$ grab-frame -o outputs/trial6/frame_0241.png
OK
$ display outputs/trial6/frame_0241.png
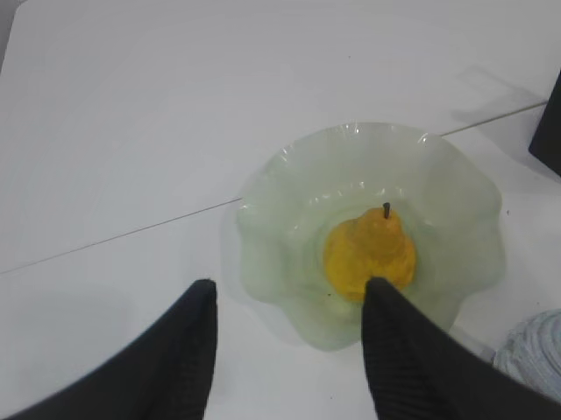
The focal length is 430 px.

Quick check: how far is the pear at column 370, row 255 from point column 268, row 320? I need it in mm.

I'd say 115 millimetres.

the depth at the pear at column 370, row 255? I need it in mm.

Roughly 322 millimetres.

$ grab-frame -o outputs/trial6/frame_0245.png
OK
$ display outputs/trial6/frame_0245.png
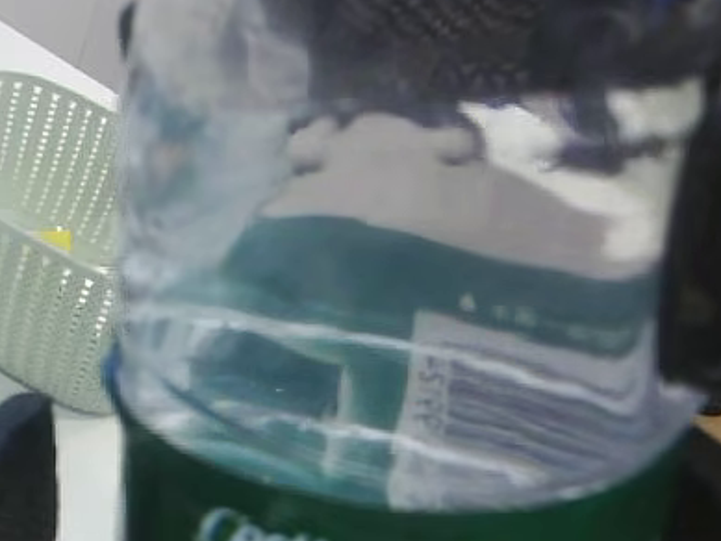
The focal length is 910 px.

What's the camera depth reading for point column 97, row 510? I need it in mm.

Somewhere near 423 millimetres.

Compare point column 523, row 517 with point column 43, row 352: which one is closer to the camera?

That's point column 523, row 517.

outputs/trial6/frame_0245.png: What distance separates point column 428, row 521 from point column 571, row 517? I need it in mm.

I'd say 11 millimetres.

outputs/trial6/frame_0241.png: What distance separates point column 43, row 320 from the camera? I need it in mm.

Looks like 421 millimetres.

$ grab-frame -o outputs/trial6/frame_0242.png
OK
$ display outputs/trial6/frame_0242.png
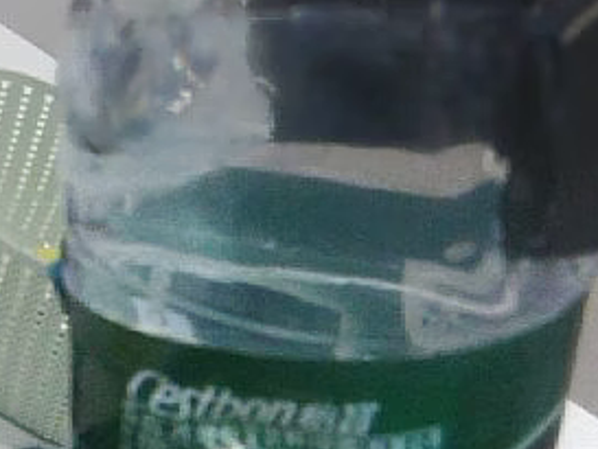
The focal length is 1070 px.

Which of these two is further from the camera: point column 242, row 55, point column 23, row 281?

I think point column 23, row 281.

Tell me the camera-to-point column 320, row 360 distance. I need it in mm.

Looks like 88 millimetres.

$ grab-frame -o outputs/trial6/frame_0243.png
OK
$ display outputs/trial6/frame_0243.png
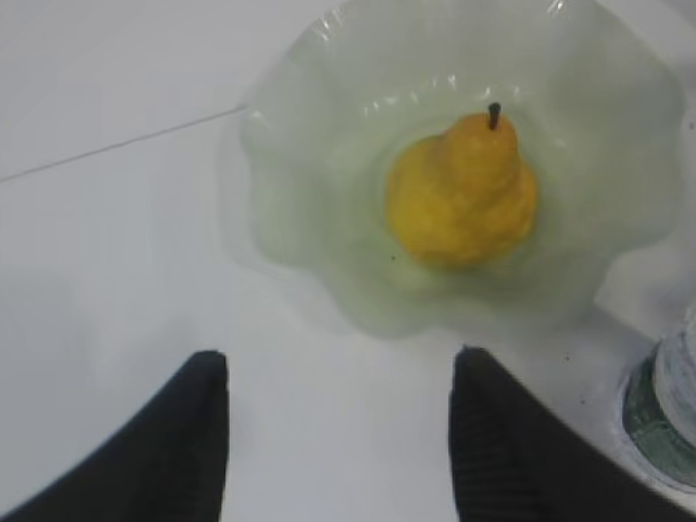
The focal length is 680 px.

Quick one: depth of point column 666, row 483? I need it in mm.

Estimated at 301 millimetres.

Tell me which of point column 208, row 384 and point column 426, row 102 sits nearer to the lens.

Point column 208, row 384, by the look of it.

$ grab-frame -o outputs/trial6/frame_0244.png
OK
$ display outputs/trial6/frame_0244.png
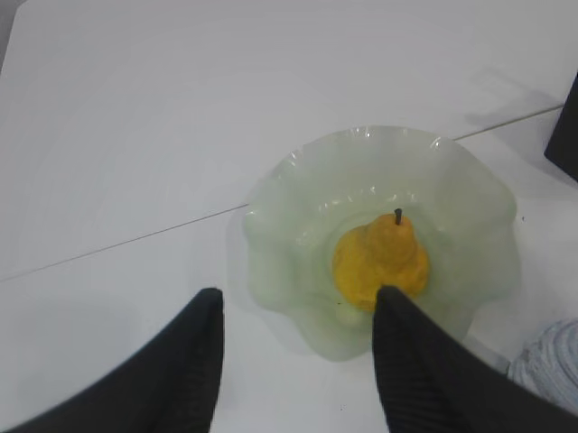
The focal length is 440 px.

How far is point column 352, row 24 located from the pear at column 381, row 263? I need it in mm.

roughly 413 millimetres

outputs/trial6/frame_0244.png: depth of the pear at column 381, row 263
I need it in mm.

It's roughly 326 millimetres from the lens.

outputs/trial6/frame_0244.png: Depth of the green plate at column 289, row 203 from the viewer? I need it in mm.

Roughly 416 millimetres.

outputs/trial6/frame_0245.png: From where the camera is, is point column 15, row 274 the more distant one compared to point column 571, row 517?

yes

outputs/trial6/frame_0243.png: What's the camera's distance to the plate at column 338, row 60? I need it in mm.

Close to 394 millimetres.

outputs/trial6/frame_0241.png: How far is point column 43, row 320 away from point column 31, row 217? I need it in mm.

Around 139 millimetres.

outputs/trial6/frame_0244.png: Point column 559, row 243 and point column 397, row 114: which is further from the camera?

Point column 397, row 114 sits farther back.

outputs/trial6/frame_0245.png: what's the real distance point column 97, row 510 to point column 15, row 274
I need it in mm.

I get 116 millimetres.

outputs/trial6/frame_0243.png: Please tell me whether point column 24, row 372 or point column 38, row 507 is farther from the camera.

Point column 24, row 372 is further.

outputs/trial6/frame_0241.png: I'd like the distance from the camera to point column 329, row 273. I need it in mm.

Depth: 351 millimetres.

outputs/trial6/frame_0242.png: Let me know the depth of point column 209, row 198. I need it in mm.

89 millimetres, roughly.

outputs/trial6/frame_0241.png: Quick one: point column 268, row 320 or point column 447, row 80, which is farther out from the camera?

point column 447, row 80

